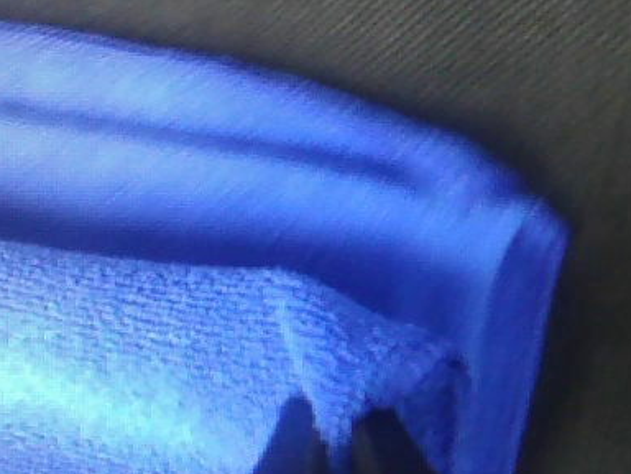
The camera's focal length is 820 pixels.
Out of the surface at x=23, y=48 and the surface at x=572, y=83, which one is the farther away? the surface at x=23, y=48
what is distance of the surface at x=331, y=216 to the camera 6.1in
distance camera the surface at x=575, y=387 5.8in
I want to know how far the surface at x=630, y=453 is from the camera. 5.6in
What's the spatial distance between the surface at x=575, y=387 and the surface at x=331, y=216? 2.1in
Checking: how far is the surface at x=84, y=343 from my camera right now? 6.0in
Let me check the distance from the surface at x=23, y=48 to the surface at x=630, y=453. 5.6in
